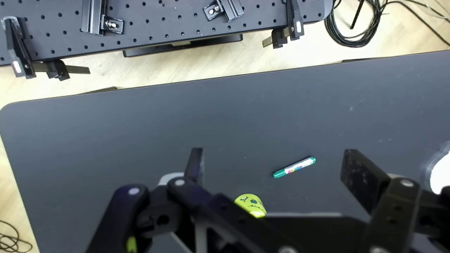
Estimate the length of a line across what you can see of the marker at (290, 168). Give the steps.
True size ~ 12.2 cm
Opposite edges: (273, 176), (315, 158)
Apparent size = sqrt((315 - 273)**2 + (176 - 158)**2) = 46 px
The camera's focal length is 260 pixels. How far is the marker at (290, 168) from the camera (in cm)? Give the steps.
Depth = focal length * true size / apparent size = 260 * 12.2 / 46 = 69.0 cm
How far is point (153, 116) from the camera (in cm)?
63.7
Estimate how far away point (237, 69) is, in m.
1.373
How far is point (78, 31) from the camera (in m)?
0.478
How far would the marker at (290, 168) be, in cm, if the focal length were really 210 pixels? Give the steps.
Depth = focal length * true size / apparent size = 210 * 12.2 / 46 = 55.7 cm
